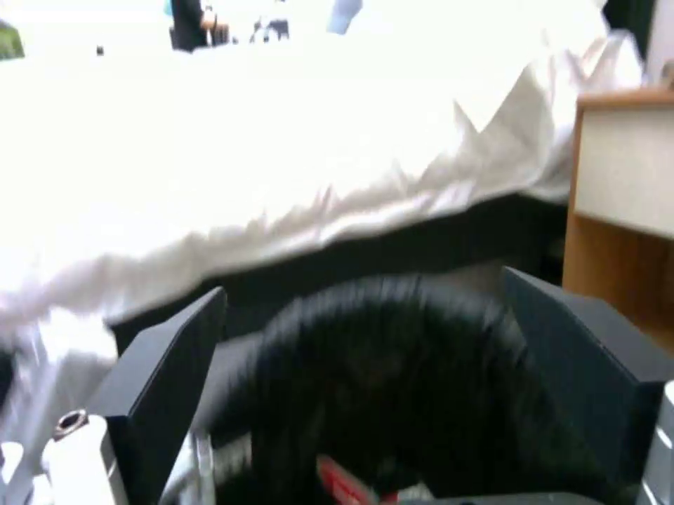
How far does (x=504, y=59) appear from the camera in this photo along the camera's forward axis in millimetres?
498

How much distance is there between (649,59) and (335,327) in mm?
985

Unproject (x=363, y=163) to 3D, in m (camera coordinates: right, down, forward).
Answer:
(0.043, -0.102, 0.556)

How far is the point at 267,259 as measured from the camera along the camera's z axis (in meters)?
0.563

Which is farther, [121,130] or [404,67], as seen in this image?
[404,67]

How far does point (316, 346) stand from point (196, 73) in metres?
0.391

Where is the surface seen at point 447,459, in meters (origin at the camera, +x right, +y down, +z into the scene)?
(0.087, 0.124, 0.272)

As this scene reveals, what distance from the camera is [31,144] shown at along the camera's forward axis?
42.8cm

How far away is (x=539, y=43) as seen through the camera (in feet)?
1.606

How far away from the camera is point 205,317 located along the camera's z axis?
0.366 feet

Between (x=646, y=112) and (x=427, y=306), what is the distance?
54.7 centimetres

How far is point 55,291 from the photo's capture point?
46.2 cm

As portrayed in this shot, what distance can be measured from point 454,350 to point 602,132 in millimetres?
566

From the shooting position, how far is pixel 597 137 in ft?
2.004

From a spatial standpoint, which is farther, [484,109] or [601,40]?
[601,40]

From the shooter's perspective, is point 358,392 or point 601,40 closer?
point 358,392

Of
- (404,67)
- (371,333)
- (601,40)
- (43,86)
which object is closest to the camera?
(371,333)

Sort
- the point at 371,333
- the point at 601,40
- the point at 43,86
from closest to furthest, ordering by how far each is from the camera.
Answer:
the point at 371,333
the point at 43,86
the point at 601,40

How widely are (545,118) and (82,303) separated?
74.6 cm

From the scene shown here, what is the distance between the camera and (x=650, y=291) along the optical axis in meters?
0.791

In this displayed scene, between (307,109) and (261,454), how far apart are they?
0.396 metres

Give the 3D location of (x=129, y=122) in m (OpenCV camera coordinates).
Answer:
(-0.276, -0.126, 0.461)

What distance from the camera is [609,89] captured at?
2.484 feet
